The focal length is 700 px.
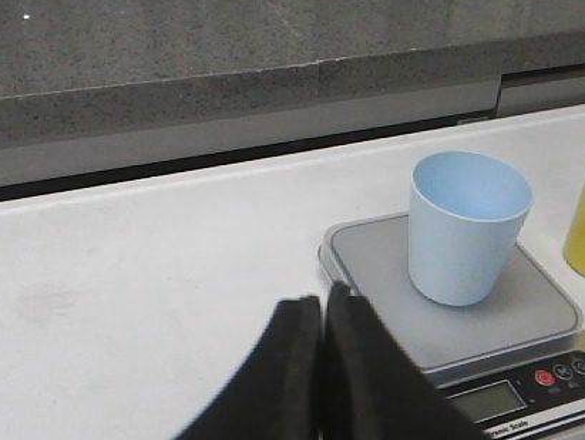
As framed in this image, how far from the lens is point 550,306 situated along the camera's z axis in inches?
18.39

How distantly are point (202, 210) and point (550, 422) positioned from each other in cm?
31.4

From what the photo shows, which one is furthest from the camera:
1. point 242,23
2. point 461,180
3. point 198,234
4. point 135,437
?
point 242,23

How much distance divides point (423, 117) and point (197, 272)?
30.9cm

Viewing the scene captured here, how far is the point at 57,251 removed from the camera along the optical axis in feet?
1.787

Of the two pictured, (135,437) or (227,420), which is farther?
(135,437)

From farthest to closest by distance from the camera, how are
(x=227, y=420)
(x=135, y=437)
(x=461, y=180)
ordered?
(x=461, y=180) → (x=135, y=437) → (x=227, y=420)

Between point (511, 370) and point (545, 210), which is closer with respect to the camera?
point (511, 370)

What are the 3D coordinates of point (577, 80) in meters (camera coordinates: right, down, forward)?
(0.313, -0.153, 0.753)

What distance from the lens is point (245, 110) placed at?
1.995 feet

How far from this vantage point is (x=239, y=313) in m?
0.500

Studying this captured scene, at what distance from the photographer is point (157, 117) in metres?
0.583

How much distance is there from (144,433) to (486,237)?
231 millimetres

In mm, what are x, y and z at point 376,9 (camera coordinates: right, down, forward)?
(86, -217, 707)

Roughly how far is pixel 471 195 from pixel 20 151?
1.186 ft

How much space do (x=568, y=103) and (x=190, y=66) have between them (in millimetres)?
438

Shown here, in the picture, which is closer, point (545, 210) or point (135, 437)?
point (135, 437)

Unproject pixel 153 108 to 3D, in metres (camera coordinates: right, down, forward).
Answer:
(-0.114, -0.091, 0.575)

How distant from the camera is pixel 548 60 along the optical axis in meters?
0.701

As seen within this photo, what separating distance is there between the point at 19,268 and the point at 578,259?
1.394ft

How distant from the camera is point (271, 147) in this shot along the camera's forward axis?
0.664 meters

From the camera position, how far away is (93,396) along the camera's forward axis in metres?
0.442

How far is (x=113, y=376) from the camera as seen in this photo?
1.491 feet
